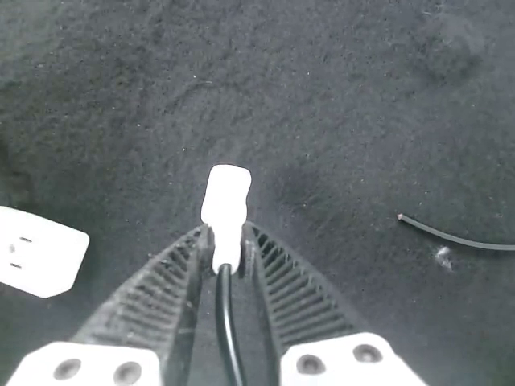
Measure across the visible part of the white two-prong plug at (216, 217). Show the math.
Physical size ≈ 1.7 cm
Endpoints: (201, 215), (245, 222)
Size in the image = sqrt((245 - 201)^2 + (222 - 215)^2) = 45 px
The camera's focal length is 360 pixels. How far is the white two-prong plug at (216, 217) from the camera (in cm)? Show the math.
Distance from the camera = focal length * physical size / size in the image = 360 * 1.7 / 45 = 13.6 cm
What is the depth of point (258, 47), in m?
0.19
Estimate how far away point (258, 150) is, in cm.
18.4
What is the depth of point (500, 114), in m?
0.19
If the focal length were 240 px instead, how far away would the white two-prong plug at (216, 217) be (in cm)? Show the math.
Distance from the camera = focal length * physical size / size in the image = 240 * 1.7 / 45 = 9.1 cm
